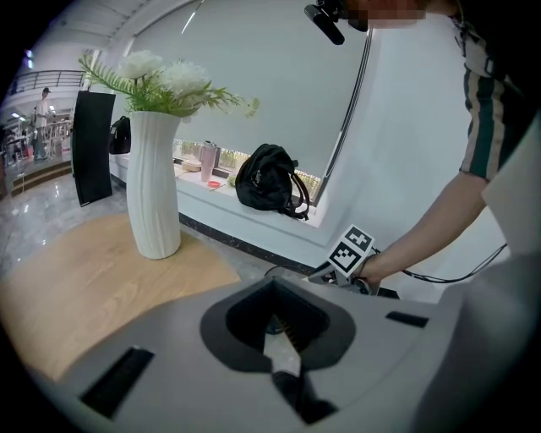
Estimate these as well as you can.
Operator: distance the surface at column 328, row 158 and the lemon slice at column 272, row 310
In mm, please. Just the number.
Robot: not in the image
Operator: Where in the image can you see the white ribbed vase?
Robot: column 154, row 187
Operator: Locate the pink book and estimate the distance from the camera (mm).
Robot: pink book not found
